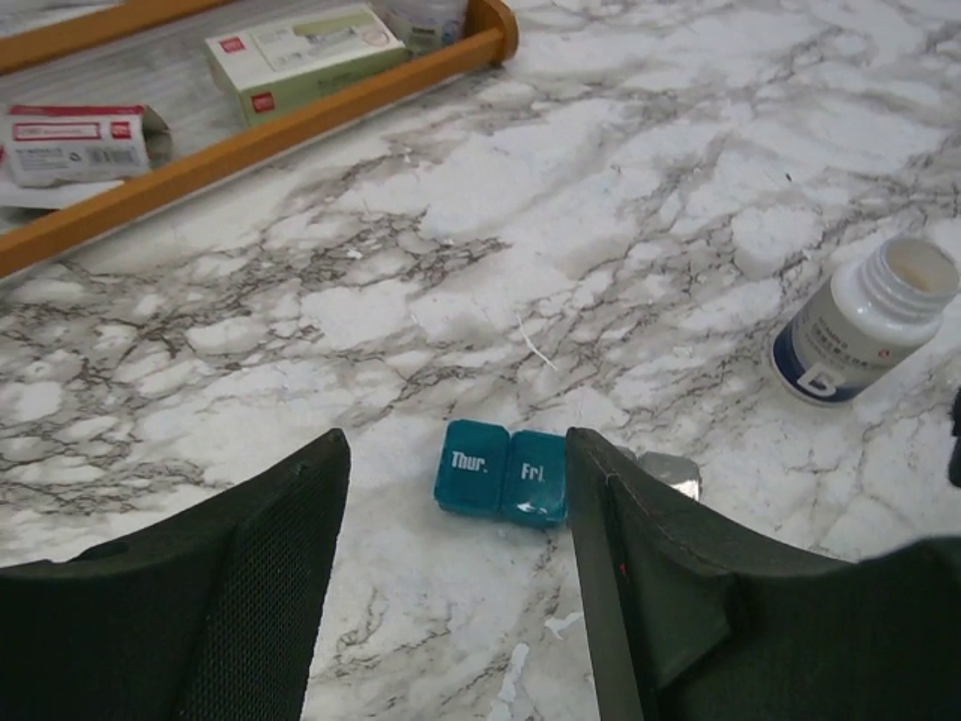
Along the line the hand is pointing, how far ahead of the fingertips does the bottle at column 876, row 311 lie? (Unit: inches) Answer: 4.0in in the pointing direction.
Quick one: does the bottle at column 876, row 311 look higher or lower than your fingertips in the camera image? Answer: In the camera image, the bottle at column 876, row 311 appears higher than the fingertips.
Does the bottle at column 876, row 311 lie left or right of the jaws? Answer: From what I can see, right.
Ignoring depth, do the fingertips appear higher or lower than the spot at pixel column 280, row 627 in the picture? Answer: In the picture, the fingertips appear higher than the spot at pixel column 280, row 627.
